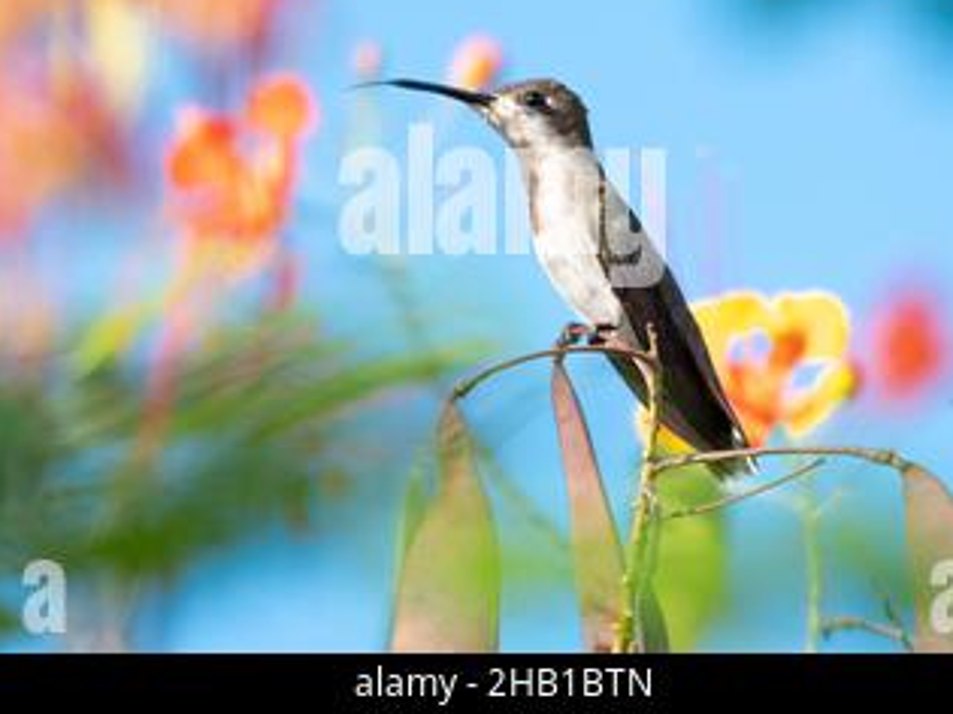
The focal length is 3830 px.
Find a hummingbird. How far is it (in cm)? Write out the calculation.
Pixel: (603, 258)
Opposite edges: (500, 89), (739, 473)
Apparent size = √((739 - 500)² + (473 - 89)²) = 452 px
Actual size ≈ 9.8 cm
Distance from the camera = focal length · actual size / apparent size = 3830 · 9.8 / 452 = 83.0 cm
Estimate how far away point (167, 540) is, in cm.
72.2
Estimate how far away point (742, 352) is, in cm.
79.6
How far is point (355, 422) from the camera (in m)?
0.81
